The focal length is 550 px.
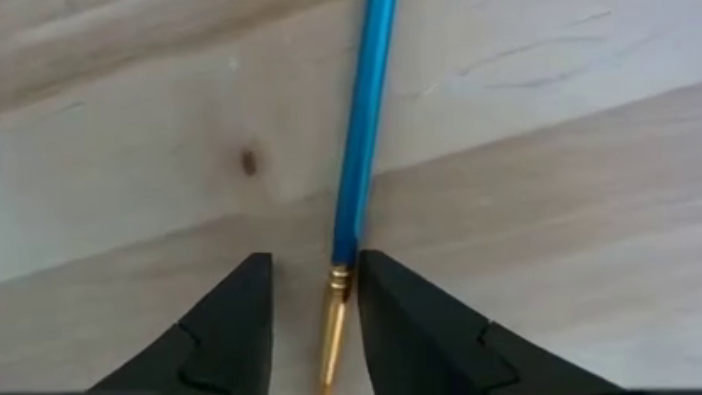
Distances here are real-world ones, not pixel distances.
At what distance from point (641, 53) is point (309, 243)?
0.072 m

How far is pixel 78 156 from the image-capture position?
0.098 meters

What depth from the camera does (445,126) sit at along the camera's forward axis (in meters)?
0.108

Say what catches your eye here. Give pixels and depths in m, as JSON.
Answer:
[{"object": "thin blue brush", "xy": [370, 73], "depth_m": 0.099}]

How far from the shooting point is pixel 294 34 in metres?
0.098

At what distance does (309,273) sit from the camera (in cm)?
11.3

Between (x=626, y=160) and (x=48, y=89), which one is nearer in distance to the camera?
(x=48, y=89)

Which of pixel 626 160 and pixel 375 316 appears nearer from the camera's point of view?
pixel 375 316

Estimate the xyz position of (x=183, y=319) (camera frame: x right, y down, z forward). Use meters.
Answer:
(-0.023, 0.016, 0.072)

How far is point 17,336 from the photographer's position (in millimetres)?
108

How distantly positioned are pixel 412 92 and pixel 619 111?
41 mm

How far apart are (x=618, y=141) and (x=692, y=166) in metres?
0.017

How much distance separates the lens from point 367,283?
0.101 meters

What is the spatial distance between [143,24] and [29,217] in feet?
0.145

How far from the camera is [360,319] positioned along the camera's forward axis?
0.107 metres

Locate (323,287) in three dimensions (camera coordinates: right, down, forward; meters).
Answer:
(-0.006, 0.019, 0.115)

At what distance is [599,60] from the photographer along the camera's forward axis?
0.356ft
